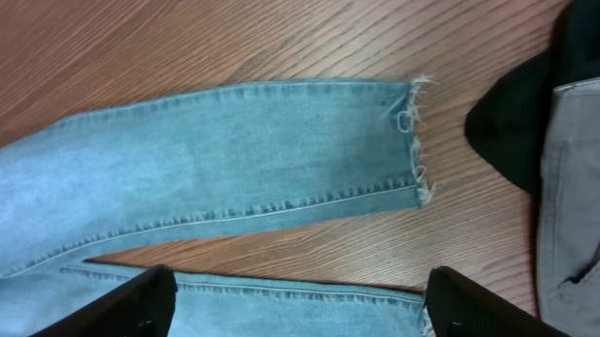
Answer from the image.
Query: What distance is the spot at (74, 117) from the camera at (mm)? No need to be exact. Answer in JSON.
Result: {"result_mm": 369}
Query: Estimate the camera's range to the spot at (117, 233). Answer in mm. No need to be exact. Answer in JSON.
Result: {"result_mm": 404}
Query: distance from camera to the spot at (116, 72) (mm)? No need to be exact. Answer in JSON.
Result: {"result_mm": 346}
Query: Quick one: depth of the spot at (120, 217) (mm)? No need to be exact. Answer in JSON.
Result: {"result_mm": 397}
